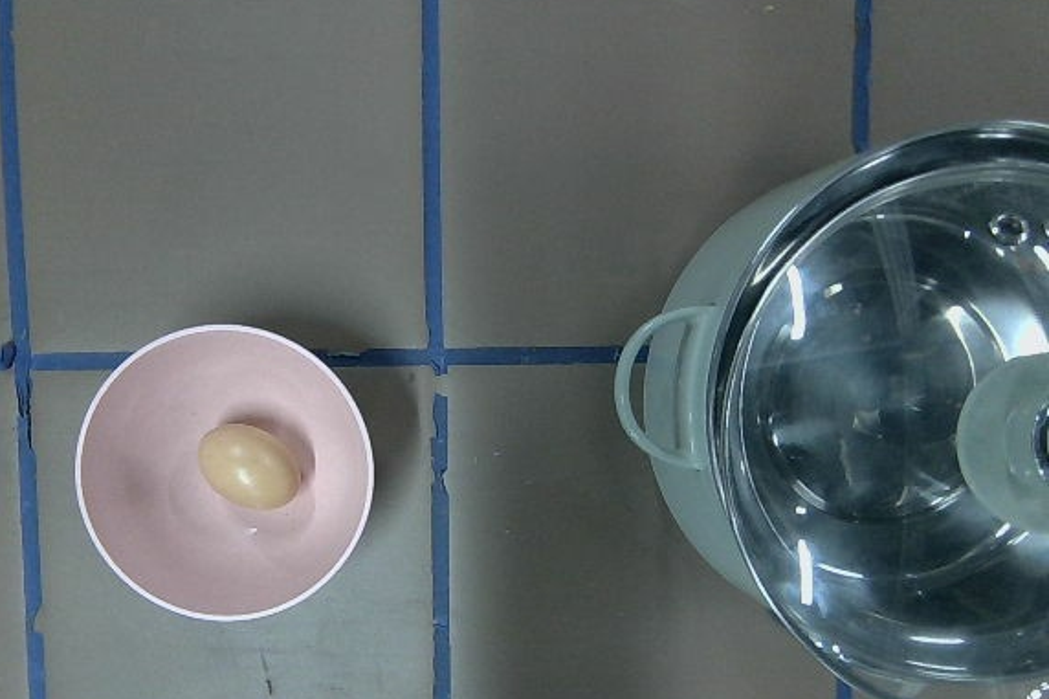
Can I get the width of the egg at x=248, y=465?
5.9cm
Measure how far the egg at x=248, y=465 and the pink bowl at x=208, y=556 are from each other.
5.9cm
